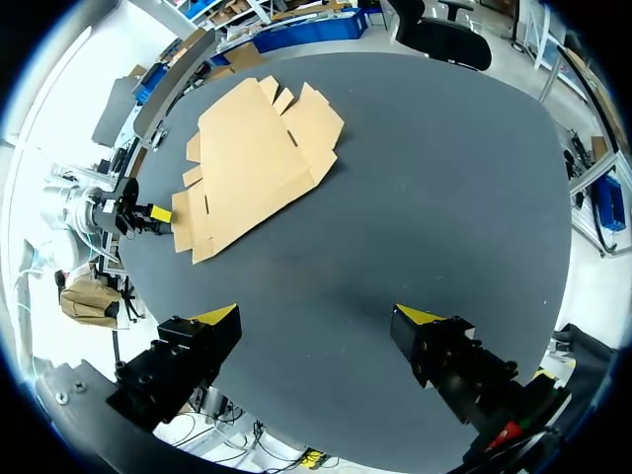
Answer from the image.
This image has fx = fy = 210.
**The spot at (197,287) and the spot at (383,374): distance? Measure in mm. A rough figure will do. Number only.**
322

**camera to the spot at (383,374) distance pls
Measure in mm. A rough figure will do. Number only.**
194

**Tell me the distance from the camera to the spot at (310,286). Measure in mm. A rough figure will do. Number only.**
245

